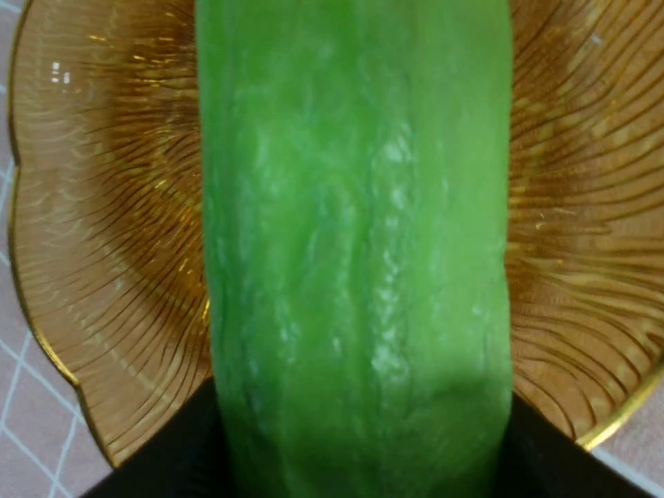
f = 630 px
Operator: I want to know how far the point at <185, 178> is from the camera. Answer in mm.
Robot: 260
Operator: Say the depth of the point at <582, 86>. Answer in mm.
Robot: 167
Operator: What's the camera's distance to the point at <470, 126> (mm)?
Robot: 79
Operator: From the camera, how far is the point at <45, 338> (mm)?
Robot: 238
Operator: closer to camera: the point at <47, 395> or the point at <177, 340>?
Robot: point at <177, 340>
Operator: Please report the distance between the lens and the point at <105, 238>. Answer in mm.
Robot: 256
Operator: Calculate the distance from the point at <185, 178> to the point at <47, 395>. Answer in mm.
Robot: 147
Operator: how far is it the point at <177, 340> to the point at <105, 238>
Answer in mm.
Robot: 52
